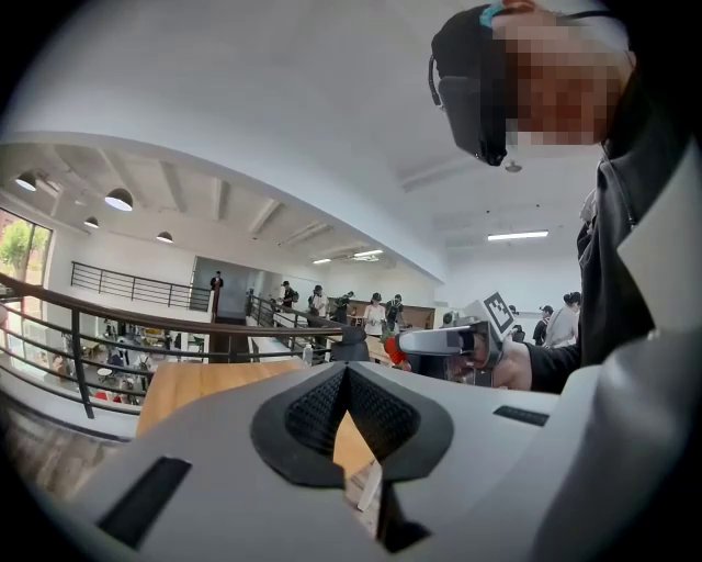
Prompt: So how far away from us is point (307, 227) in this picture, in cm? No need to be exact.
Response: Approx. 444 cm.

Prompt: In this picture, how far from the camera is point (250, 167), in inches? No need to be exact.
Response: Approx. 35 in.

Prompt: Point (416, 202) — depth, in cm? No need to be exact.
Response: Approx. 262 cm.

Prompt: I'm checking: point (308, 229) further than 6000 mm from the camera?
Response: No.

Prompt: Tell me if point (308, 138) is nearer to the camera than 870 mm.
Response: No.

